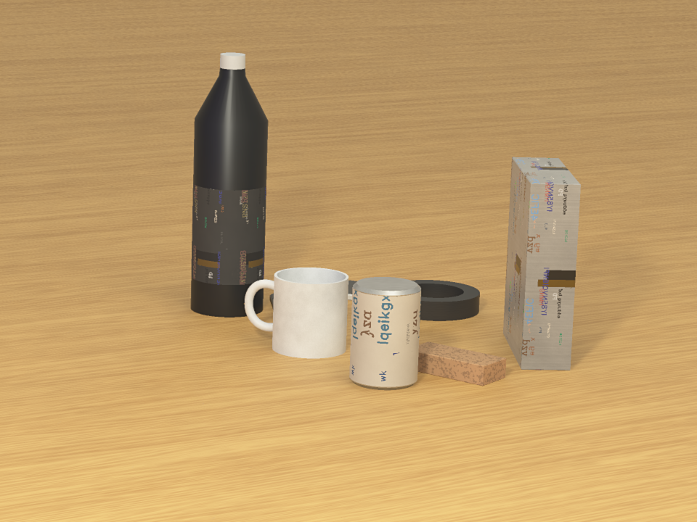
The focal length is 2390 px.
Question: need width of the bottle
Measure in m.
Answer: 0.09 metres

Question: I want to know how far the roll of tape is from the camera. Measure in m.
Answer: 2.88 metres

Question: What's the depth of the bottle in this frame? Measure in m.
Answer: 2.82 metres

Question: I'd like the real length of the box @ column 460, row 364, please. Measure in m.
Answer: 0.10 metres

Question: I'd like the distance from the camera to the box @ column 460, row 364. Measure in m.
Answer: 2.61 metres

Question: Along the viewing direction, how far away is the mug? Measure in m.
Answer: 2.67 metres

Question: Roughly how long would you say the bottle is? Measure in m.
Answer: 0.32 metres

